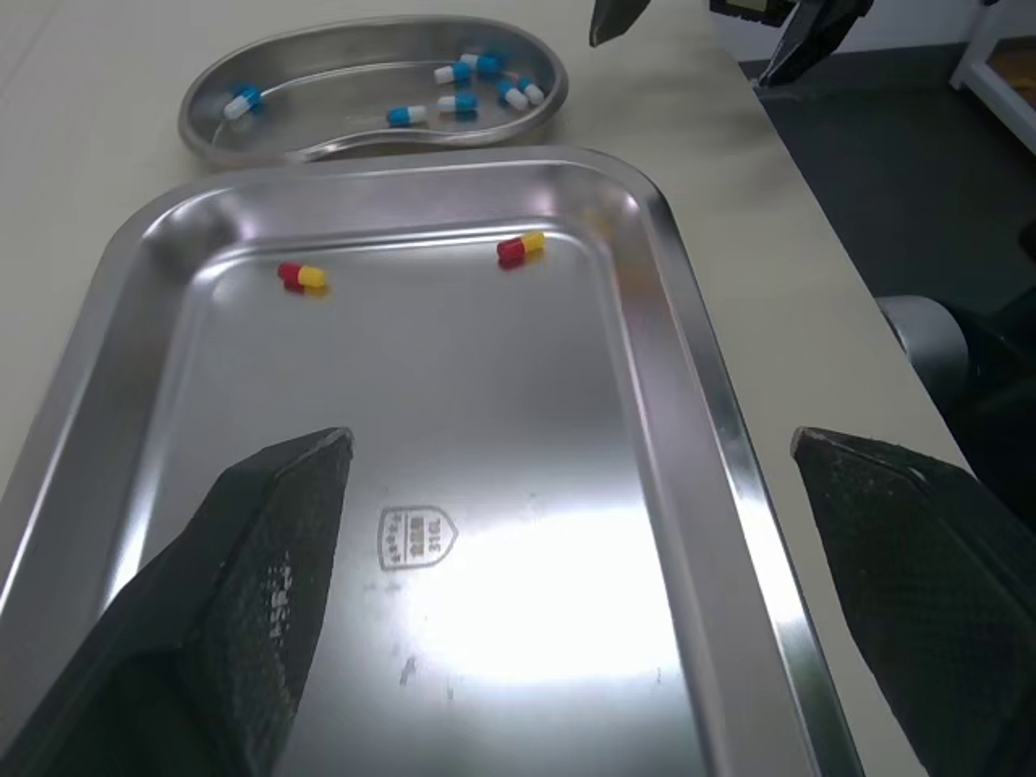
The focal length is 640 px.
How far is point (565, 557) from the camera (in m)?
0.19
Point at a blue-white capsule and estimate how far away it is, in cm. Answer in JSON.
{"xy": [526, 88], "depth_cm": 31.5}
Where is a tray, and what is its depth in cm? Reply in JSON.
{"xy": [329, 81], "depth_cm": 33.4}
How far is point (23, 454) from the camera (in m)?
0.19
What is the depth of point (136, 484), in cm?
20.5
